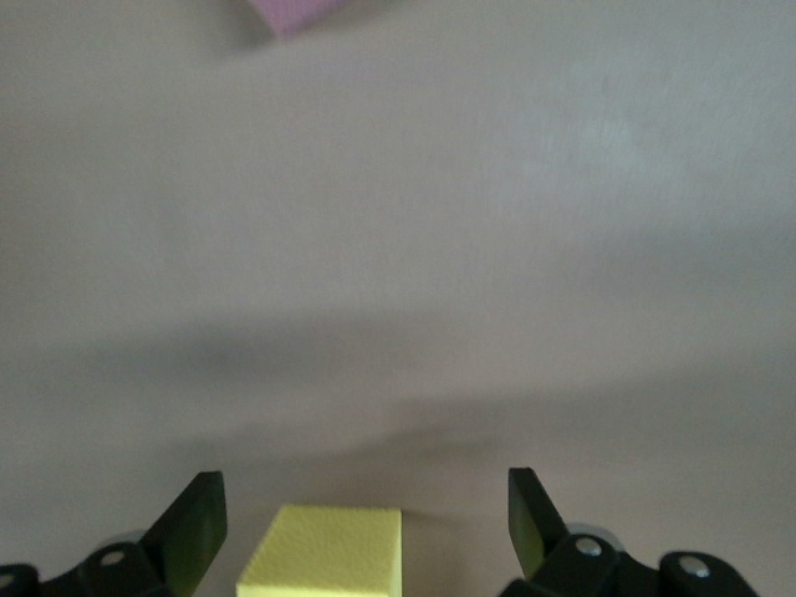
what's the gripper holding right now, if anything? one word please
nothing

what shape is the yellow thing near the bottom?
a cube or block

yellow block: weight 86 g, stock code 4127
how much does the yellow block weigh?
the yellow block weighs 86 g.

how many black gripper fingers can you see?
two

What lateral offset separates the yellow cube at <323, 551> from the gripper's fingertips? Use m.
0.021 left

